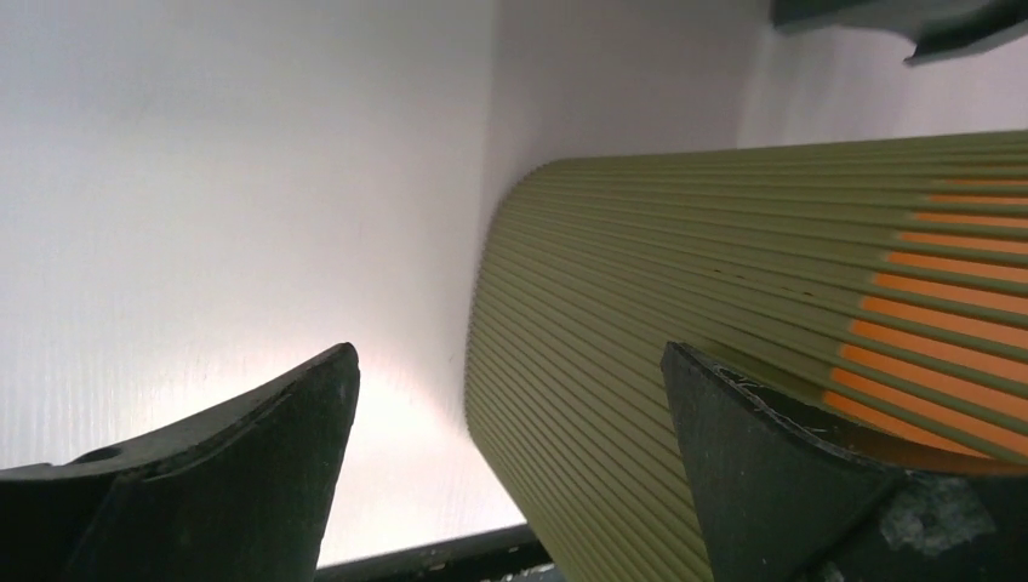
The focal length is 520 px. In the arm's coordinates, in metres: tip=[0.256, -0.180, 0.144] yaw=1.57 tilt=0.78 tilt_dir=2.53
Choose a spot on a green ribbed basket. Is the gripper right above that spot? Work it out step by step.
Green ribbed basket: at (815, 260)
Spot straight below the gripper: (380, 267)
Gap right in the image ~ 0.073 m
Gap up in the image ~ 0.028 m
Image right, in the arm's axes = (cos(yaw), sin(yaw)) = (cos(1.57), sin(1.57)) = (0.001, 1.000)
Image up, in the arm's axes = (-sin(yaw), cos(yaw)) = (-1.000, 0.001)
Move = gap right * image right + gap up * image up = 0.073 * (0.001, 1.000) + 0.028 * (-1.000, 0.001) = (-0.028, 0.073) m
Goal = tip + move = (0.256, -0.180) + (-0.028, 0.073) = (0.228, -0.107) m
Length of the move = sqrt((-0.028)**2 + 0.073**2) = 0.078 m
Lined up (within 0.02 m)? 0.078 >= 0.02, so no
